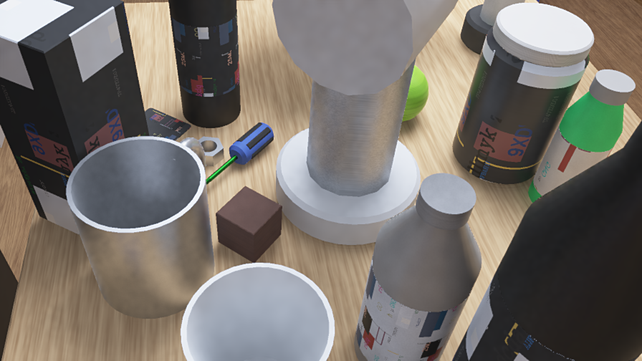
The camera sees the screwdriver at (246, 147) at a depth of 53.2 centimeters.
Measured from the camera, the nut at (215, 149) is 55.1 centimeters away.
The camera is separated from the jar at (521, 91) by 47.0 centimeters.
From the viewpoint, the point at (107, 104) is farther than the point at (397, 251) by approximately 8.0 centimeters.
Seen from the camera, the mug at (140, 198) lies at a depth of 45.3 centimeters.
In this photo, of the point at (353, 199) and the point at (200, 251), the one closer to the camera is the point at (200, 251).
